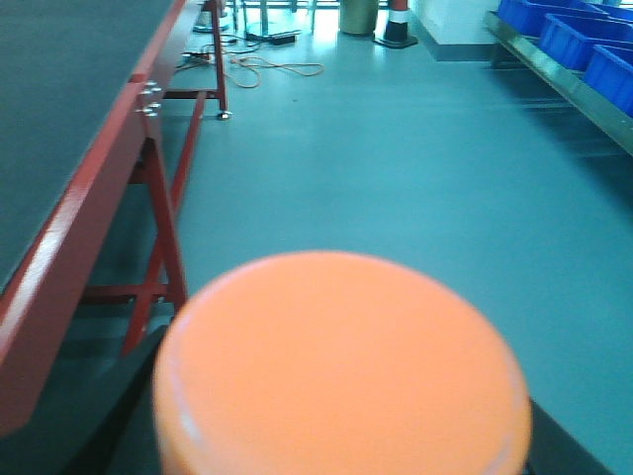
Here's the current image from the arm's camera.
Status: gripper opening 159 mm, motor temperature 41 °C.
how far away is the smooth orange round cap at column 341, row 367 from the camera in this shot Answer: 8cm
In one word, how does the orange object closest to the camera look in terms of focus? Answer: Blurry
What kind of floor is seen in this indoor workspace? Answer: A smooth green floor
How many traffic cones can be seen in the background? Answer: There is one traffic cone.
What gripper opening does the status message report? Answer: 159 mm
